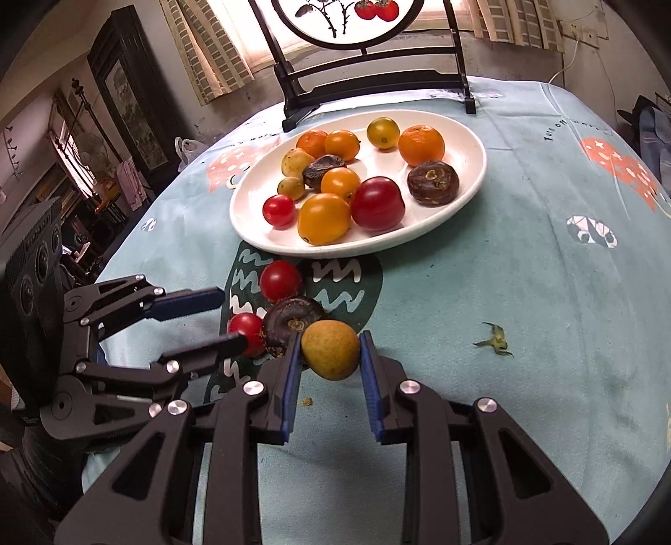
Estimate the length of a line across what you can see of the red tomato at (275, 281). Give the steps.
Real size ~ 3.0 cm
Edges: (260, 288), (299, 272)
Apparent size = sqrt((299 - 260)**2 + (288 - 272)**2) = 42 px
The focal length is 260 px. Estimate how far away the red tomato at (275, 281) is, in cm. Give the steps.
Depth = focal length * real size / apparent size = 260 * 3.0 / 42 = 18.6 cm
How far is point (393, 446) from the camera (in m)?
0.106
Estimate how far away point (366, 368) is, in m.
0.095
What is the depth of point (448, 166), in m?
0.178
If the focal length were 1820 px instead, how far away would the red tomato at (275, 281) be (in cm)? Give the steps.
Depth = focal length * real size / apparent size = 1820 * 3.0 / 42 = 130.0 cm
